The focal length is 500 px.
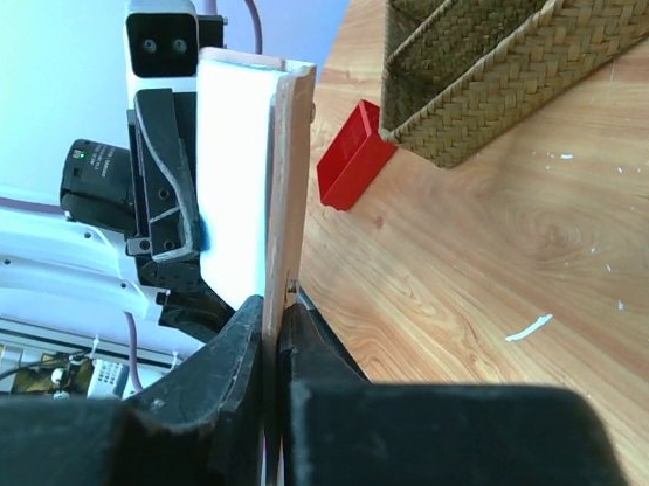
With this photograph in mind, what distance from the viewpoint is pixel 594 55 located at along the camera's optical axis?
0.294m

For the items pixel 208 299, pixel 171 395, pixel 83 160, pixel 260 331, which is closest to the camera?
pixel 171 395

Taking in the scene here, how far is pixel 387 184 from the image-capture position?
487 millimetres

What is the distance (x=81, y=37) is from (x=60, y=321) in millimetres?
449

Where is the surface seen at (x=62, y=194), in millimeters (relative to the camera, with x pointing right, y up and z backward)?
(-190, 35, -352)

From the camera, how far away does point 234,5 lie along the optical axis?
2.434ft

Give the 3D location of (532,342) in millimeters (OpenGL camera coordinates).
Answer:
(118, -57, -290)

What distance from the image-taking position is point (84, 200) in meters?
0.355

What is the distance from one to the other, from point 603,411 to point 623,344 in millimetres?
34

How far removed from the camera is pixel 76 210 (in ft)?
1.186

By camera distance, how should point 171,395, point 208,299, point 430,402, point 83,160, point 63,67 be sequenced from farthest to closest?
point 63,67, point 208,299, point 83,160, point 171,395, point 430,402

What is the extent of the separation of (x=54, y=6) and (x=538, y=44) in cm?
66.4

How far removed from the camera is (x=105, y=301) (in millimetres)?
499

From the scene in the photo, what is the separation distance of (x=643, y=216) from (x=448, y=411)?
0.883 feet

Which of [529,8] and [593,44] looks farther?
[529,8]

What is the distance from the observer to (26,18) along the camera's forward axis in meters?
0.668

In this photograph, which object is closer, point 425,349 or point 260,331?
point 260,331

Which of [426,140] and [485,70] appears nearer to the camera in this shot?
[485,70]

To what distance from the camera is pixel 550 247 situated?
11.81 inches

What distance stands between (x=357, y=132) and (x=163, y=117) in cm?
29.3

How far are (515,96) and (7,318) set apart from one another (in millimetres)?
809

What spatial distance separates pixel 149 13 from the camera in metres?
0.277

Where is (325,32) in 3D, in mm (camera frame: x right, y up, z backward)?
(1, 333, -794)
